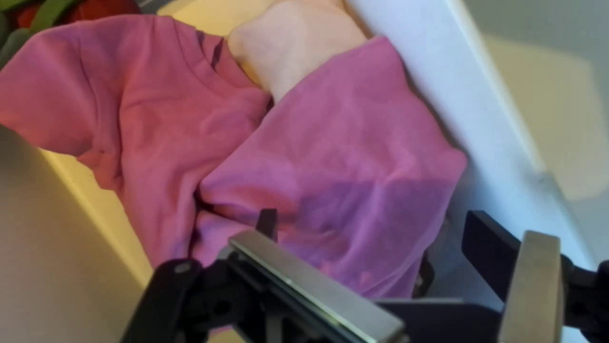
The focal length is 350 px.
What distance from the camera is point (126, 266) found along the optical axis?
0.302 m

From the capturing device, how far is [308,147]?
204mm

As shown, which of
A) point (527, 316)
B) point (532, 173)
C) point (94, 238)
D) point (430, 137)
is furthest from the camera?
point (94, 238)

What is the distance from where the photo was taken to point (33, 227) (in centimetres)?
24.0

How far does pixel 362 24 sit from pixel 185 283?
204mm

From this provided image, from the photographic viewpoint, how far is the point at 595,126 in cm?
31.6

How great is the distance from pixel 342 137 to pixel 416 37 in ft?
0.216

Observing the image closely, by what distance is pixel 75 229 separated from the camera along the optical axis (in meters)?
0.272

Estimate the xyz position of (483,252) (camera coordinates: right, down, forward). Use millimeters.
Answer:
(74, 33, 146)

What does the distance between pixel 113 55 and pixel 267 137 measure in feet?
0.363

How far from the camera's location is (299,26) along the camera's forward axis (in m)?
0.232

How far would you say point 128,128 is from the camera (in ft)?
0.749

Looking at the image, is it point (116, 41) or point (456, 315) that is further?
point (116, 41)

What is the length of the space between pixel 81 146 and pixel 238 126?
0.109 metres

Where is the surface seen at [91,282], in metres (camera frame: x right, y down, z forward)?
(-0.160, 0.081, 0.260)

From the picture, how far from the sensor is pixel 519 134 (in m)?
0.154

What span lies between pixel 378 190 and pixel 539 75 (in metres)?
0.219

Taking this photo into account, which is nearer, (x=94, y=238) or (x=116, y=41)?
(x=116, y=41)

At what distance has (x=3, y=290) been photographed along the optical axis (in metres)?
0.201

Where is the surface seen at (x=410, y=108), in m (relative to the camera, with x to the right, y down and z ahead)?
(0.061, -0.038, 0.206)

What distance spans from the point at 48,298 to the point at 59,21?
17.1 centimetres

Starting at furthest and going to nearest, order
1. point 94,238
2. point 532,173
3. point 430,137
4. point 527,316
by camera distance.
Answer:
1. point 94,238
2. point 430,137
3. point 532,173
4. point 527,316

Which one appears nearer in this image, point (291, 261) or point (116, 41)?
point (291, 261)
